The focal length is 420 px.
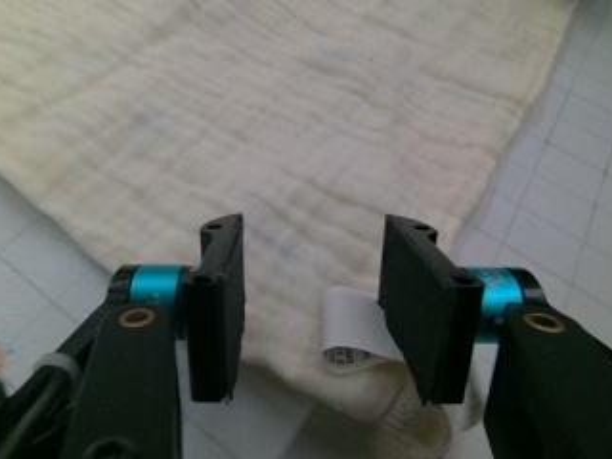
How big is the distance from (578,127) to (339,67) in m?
0.103

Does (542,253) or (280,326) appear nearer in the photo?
(280,326)

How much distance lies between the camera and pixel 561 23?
0.732 ft

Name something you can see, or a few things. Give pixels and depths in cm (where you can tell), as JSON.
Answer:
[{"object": "cream cloth", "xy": [318, 123], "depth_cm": 15.7}, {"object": "white care tag", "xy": [347, 335]}]

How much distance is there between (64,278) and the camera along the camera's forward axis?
0.109 metres

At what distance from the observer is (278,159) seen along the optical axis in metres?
0.144

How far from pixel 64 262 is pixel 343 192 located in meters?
0.088

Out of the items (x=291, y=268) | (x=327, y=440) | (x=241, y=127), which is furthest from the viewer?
(x=241, y=127)

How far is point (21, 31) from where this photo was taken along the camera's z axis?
0.156 meters

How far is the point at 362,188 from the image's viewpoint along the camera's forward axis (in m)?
0.144

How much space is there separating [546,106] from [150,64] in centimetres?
16.6

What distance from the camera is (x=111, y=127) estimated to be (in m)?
0.139

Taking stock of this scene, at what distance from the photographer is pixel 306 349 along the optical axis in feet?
0.365

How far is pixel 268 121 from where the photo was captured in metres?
0.153

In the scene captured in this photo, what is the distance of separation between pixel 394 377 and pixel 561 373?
3.8 centimetres

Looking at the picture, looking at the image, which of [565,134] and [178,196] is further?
[565,134]

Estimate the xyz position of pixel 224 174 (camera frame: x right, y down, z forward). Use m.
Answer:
(-0.027, -0.018, 0.137)

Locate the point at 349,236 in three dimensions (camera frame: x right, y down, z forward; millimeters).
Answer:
(13, 2, 133)
